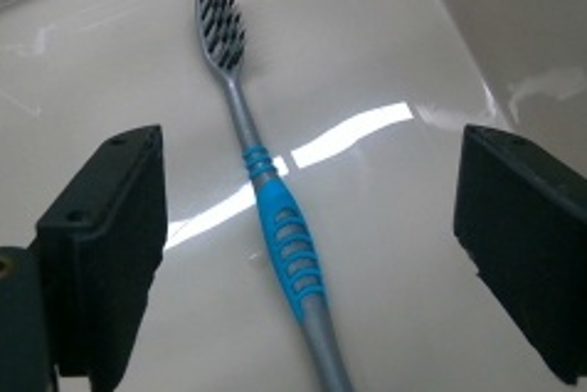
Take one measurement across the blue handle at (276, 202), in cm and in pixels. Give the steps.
Physical size ≈ 4.5 cm
Endpoints: (257, 145), (307, 295)
Apparent size = √((307 − 257)² + (295 − 145)²) = 158 px
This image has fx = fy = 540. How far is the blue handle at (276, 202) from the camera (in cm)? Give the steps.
Depth = focal length × physical size ÷ apparent size = 540 × 4.5 ÷ 158 = 15.4 cm
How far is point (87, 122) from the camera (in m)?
0.18
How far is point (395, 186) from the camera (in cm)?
16.2
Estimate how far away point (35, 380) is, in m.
0.05
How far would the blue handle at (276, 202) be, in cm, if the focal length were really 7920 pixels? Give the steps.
Depth = focal length × physical size ÷ apparent size = 7920 × 4.5 ÷ 158 = 225.6 cm
